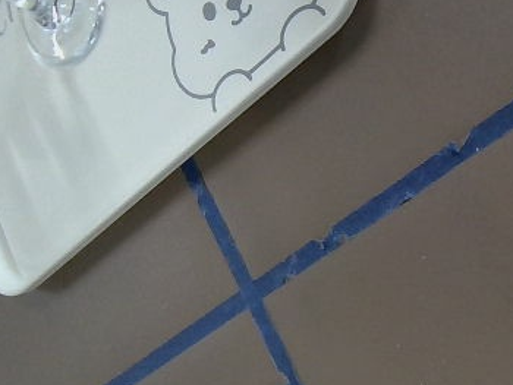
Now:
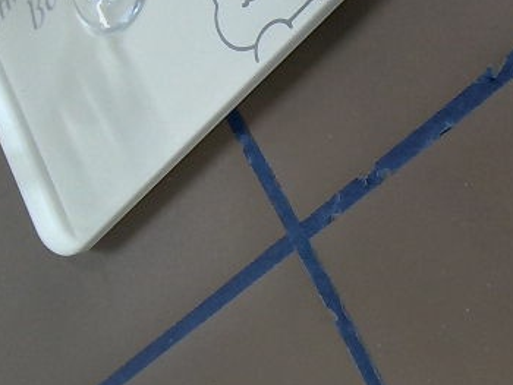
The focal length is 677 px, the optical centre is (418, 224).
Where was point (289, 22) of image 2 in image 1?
[249, 74]
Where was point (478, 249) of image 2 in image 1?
[435, 324]
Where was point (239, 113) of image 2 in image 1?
[194, 162]
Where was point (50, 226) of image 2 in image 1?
out of view
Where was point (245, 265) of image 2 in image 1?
[195, 319]
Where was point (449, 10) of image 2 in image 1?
[413, 78]
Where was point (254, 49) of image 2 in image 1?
[211, 98]
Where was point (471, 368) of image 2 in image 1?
out of view
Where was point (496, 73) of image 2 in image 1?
[458, 147]
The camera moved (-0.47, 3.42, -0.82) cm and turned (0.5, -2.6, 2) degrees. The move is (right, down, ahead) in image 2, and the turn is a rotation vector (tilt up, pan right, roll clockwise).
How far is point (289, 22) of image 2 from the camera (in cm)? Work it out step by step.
Same point in image 1: (249, 74)
Lens distortion: small
Without the rotation = (249, 74) rotated by (-0.5, 2.6, -2) degrees = (277, 87)
Parallax in y = 87 - 22 = 65 px
Pixels from centre = 87 - 224 = -137 px
Depth = (focal length · move down - pixels from centre · move ahead) / parallax = (677 · 3.42 - (-137) · (-0.82)) / 65 = (2315.34 - 112.34) / 65 = 2203 / 65 = 33.9 cm
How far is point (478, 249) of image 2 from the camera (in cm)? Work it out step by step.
Same point in image 1: (435, 324)
Lens distortion: small
Without the rotation = (435, 324) rotated by (-0.5, 2.6, -2) degrees = (469, 329)
Parallax in y = 329 - 249 = 80 px
Pixels from centre = 329 - 224 = 105 px
Depth = (focal length · move down - pixels from centre · move ahead) / parallax = (677 · 3.42 - 105 · (-0.82)) / 80 = (2315.34 - (-86.1)) / 80 = 2401.44 / 80 = 30.0 cm
